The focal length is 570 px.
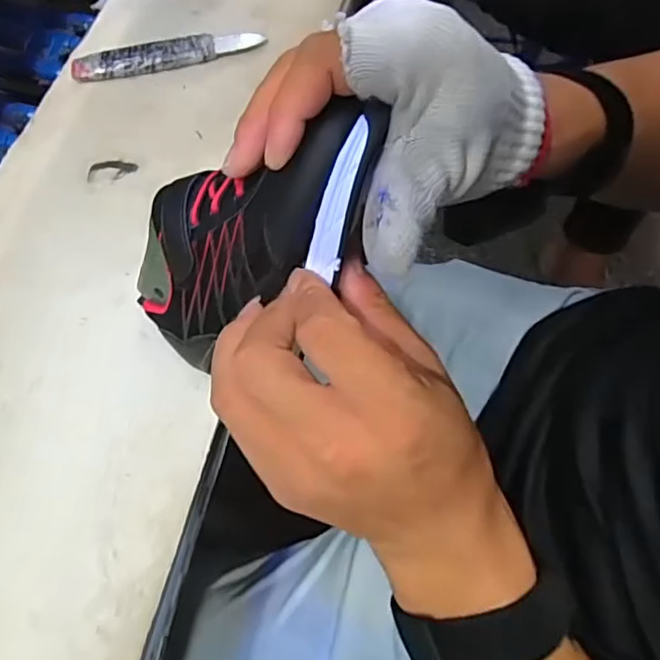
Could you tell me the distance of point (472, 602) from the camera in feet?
0.877

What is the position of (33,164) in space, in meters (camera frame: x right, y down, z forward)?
(-0.233, -0.131, 0.397)

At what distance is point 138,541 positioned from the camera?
324mm

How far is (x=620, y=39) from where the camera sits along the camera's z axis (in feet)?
2.451

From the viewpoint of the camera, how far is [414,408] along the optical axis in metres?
0.217

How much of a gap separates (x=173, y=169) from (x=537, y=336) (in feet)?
1.022

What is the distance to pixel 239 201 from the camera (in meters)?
0.266

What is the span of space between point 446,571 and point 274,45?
1.340 feet

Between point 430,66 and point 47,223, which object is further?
point 47,223

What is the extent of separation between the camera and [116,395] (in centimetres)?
35.1

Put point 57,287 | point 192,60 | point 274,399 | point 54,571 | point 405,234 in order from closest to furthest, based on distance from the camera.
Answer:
point 405,234
point 274,399
point 54,571
point 57,287
point 192,60

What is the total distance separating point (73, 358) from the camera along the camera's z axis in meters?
0.353

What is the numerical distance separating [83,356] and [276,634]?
0.293m

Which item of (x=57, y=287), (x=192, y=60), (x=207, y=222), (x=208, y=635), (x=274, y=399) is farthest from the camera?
(x=208, y=635)

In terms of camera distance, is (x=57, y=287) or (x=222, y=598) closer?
(x=57, y=287)

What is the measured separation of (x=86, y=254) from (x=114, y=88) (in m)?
0.162

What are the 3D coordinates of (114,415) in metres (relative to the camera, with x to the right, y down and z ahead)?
(-0.137, 0.050, 0.347)

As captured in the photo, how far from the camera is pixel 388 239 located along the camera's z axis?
203 mm

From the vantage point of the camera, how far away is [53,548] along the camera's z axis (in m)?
0.316

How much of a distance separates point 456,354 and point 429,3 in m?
0.319

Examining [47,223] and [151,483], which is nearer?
[151,483]

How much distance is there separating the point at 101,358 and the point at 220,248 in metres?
0.138

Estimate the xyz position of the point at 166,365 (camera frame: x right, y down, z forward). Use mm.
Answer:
(-110, 20, 365)
